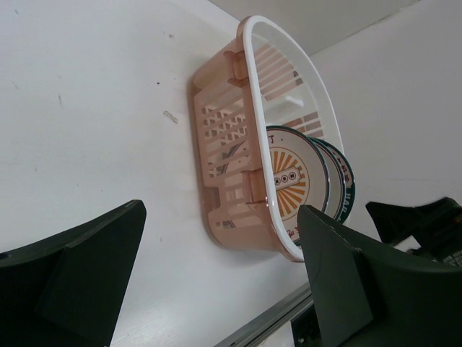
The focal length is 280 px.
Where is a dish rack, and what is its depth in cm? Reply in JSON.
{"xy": [232, 122], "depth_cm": 43.5}
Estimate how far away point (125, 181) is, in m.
0.398
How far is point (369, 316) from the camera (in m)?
0.071
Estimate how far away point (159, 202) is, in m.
0.433
